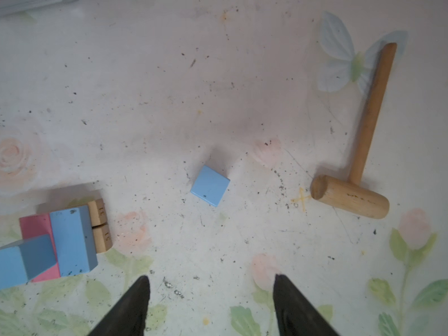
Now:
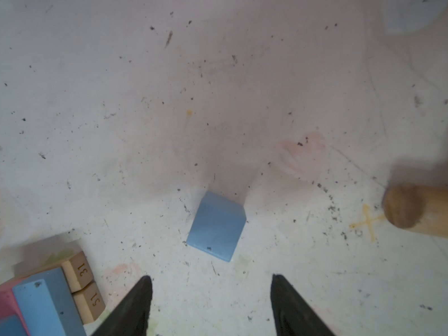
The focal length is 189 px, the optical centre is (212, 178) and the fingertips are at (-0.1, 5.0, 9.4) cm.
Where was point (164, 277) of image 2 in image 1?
[164, 225]
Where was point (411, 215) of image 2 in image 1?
[321, 191]
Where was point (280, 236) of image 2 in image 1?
[248, 202]
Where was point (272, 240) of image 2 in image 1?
[243, 204]
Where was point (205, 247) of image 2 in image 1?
[202, 195]
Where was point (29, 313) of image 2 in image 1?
[59, 234]
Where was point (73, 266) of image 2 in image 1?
[97, 206]
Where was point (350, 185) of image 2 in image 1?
[293, 174]
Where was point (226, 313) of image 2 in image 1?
[206, 255]
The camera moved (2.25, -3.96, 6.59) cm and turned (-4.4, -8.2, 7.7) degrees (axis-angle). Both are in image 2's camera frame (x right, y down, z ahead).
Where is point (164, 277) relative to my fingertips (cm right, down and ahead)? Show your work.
Match in image 1: (164, 225)
Lens distortion: small
Corrected for the turn = (164, 225) rotated by (4.4, 8.2, -7.7) degrees = (198, 213)
Disparity in y = 213 - 277 = -64 px
Pixels from centre = 213 - 178 = 35 px
Depth = (focal length · move down - pixels from centre · move ahead) / disparity = (189 · (-3.96) - 35 · 6.59) / (-64) = (-748.44 - 230.65) / (-64) = -979.09 / (-64) = 15.3 cm
Right of the camera ≈ -3.8 cm
Down from the camera ≈ 7.5 cm
Offset = (right, down, depth) - fingertips = (-3.8, 7.5, 15.3) - (-0.1, 5.0, 9.4) = (-3.7, 2.5, 5.9) cm
Between the fingers? no
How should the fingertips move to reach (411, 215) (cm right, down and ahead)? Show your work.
Match in image 1: (321, 191)
Lens distortion: small
Corrected for the turn = (321, 191) rotated by (4.4, 8.2, -7.7) degrees = (360, 159)
Disparity in y = 159 - 215 = -56 px
Pixels from centre = 159 - 178 = -19 px
Depth = (focal length · move down - pixels from centre · move ahead) / disparity = (189 · (-3.96) - (-19) · 6.59) / (-56) = (-748.44 - (-125.21)) / (-56) = -623.23 / (-56) = 11.1 cm
Right of the camera ≈ 11.8 cm
Down from the camera ≈ 2.0 cm
Offset = (right, down, depth) - fingertips = (11.8, 2.0, 11.1) - (-0.1, 5.0, 9.4) = (11.9, -3.0, 1.7) cm
Between the fingers? no
